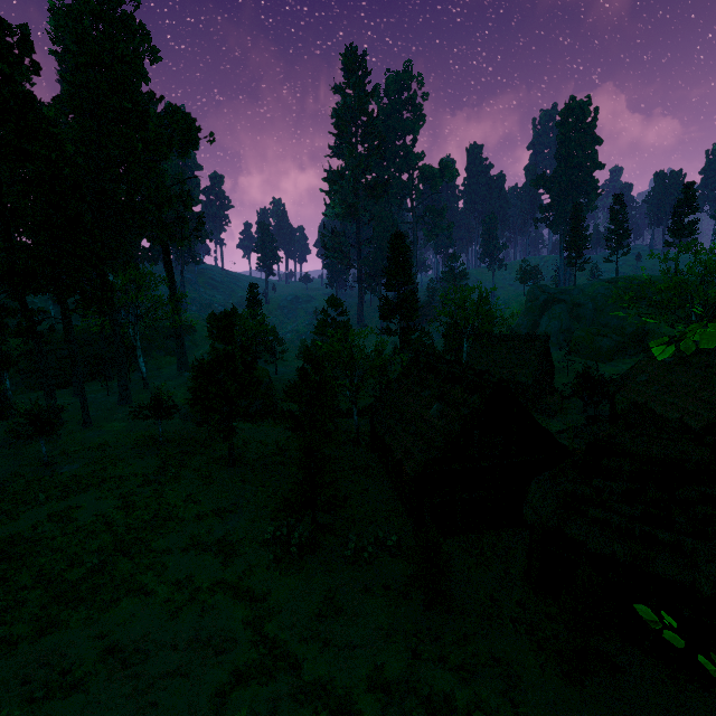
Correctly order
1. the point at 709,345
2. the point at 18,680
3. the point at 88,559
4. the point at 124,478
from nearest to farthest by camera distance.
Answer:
the point at 709,345, the point at 18,680, the point at 88,559, the point at 124,478

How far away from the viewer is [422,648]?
1266 cm

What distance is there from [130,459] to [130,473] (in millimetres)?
3651

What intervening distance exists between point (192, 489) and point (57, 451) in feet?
56.3

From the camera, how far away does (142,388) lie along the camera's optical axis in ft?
159

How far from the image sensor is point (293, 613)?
14.4 metres

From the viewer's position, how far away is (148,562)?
680 inches

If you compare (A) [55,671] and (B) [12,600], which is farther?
(B) [12,600]

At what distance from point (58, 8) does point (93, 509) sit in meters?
59.1

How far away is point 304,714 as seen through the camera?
35.3 ft

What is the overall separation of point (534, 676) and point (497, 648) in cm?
130

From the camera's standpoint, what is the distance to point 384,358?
101ft

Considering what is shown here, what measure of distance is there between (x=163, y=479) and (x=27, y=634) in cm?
1090

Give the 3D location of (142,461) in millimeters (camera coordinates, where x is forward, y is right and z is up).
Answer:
(27812, -16731, -8040)

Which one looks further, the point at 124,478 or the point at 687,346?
the point at 124,478

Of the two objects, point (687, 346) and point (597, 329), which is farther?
point (597, 329)

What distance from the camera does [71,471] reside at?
87.5 feet

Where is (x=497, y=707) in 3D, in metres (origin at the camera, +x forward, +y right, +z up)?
(10.80, 4.20, -10.55)

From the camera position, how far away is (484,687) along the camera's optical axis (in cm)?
1138

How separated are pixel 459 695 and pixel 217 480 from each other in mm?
17847

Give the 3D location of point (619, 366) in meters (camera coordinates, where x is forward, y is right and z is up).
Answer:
(54.12, 39.49, -1.27)

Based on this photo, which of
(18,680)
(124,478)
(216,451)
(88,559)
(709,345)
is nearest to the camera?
(709,345)

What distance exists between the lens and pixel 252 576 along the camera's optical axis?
16281 millimetres
